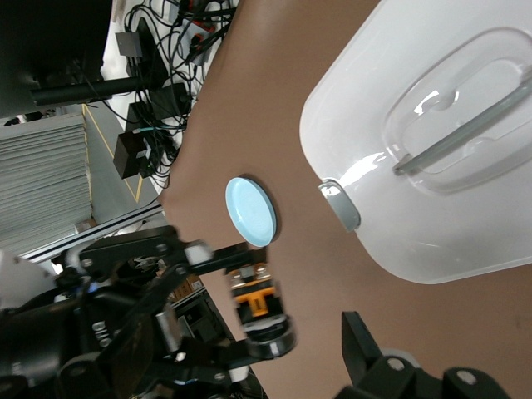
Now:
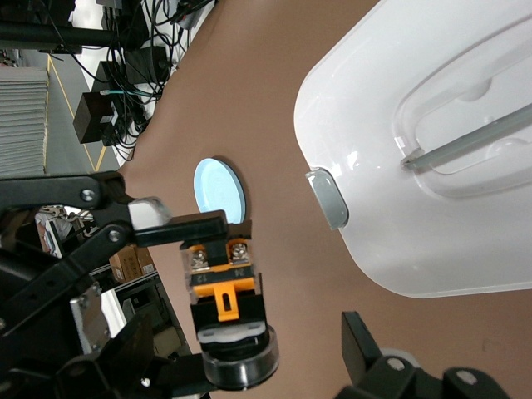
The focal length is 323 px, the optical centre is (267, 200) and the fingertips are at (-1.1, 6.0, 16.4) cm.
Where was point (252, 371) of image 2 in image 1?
[280, 346]
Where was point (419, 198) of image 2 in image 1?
[416, 196]
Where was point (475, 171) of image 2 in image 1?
[458, 168]
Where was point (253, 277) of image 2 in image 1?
[272, 286]
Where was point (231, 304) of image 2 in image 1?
[260, 305]
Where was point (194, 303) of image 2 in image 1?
[237, 307]
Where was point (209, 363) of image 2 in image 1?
[250, 344]
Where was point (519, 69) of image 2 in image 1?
[475, 80]
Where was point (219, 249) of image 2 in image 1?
[248, 271]
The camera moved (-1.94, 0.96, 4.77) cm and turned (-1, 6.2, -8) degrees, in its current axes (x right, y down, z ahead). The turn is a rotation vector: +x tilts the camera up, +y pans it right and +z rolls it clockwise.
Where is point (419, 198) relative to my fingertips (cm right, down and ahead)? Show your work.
In image 1: (416, 196)
Lens distortion: small
Without the rotation = (416, 196) rotated by (1, -6.2, 8) degrees = (375, 208)
Parallax in x = 375 − 419 = -44 px
Pixels from centre = 375 − 267 = 108 px
Depth = (focal length × move right − pixels from centre × move ahead) ÷ parallax = (323 × (-1.94) − 108 × 4.77) ÷ (-44) = (-626.62 − 515.16) ÷ (-44) = -1141.78 ÷ (-44) = 25.9 cm
Right of the camera = (x − centre x) × depth ÷ focal length = (419 − 267) × 25.9 ÷ 323 = 12.2 cm
Down from the camera = (y − centre y) × depth ÷ focal length = (198 − 200) × 25.9 ÷ 323 = -0.2 cm
From the fingertips = (right, down, depth) − fingertips = (12.2, -0.2, 25.9) − (-1.1, 6.0, 16.4) = (13.3, -6.2, 9.5) cm
If I closed now, would that point be between the fingertips? no
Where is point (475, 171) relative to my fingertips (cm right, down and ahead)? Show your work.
In image 1: (458, 168)
Lens distortion: small
Without the rotation = (458, 168) rotated by (1, -6.2, 8) degrees = (417, 187)
Parallax in x = 417 − 475 = -58 px
Pixels from centre = 417 − 267 = 150 px
Depth = (focal length × move right − pixels from centre × move ahead) ÷ parallax = (323 × (-1.94) − 150 × 4.77) ÷ (-58) = (-626.62 − 715.5) ÷ (-58) = -1342.12 ÷ (-58) = 23.1 cm
Right of the camera ≈ 15.1 cm
Down from the camera ≈ -2.1 cm
From the fingertips = (right, down, depth) − fingertips = (15.1, -2.1, 23.1) − (-1.1, 6.0, 16.4) = (16.2, -8.1, 6.7) cm
If I closed now, would that point be between the fingertips? no
